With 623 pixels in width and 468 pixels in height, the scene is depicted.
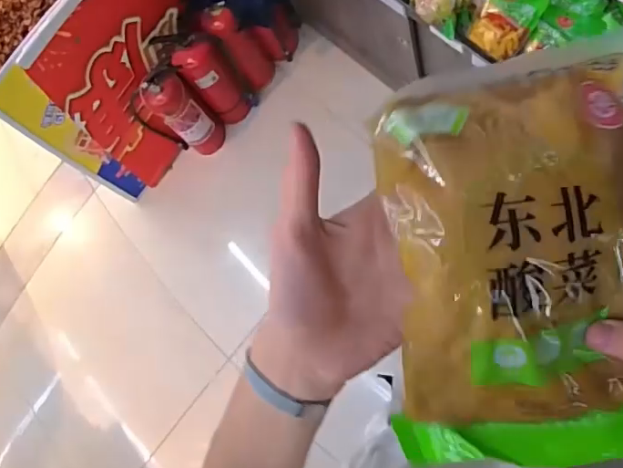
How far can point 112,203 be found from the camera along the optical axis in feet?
6.512

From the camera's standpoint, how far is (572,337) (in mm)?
278

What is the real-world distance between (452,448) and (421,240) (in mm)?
144

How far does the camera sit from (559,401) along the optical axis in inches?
11.22

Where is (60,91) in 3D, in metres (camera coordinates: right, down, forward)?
(-0.707, -0.328, 1.381)

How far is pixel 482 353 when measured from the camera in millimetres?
278

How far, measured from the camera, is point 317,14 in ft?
5.919

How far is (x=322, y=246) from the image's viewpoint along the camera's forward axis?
0.311m

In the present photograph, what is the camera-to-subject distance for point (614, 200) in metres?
0.257

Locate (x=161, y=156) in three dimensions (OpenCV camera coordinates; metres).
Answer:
(-0.524, -0.236, 1.860)

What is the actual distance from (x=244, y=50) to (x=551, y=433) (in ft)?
5.167

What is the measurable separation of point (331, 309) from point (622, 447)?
19.7 cm

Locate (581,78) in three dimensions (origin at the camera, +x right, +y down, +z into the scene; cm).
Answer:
(15.1, -8.8, 28.0)

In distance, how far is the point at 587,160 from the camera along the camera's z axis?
0.859 feet

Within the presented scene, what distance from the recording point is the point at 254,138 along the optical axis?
6.470 ft
